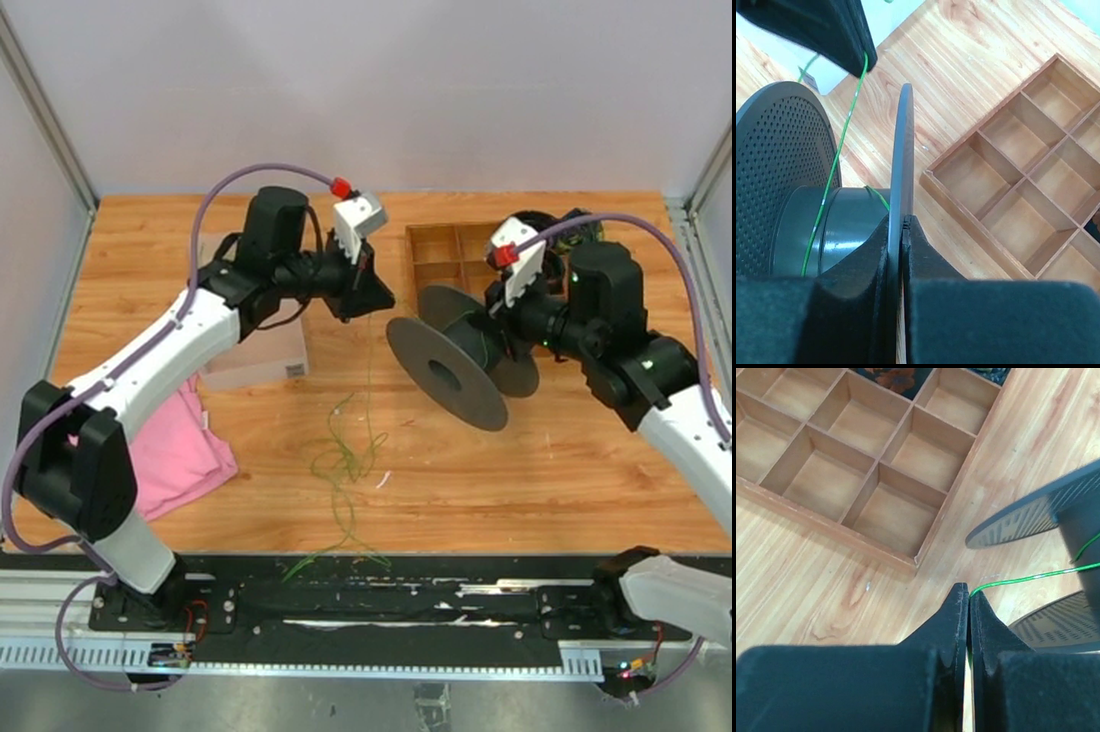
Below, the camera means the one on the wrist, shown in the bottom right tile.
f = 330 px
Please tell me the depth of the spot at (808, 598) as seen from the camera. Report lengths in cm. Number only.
35.9
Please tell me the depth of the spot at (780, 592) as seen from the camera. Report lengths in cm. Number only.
35.9
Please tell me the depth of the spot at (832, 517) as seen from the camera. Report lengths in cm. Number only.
38.3
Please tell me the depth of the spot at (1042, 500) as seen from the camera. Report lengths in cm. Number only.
13.1
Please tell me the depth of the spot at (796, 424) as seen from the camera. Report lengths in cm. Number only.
37.2
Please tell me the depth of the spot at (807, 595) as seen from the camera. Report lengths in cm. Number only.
36.0
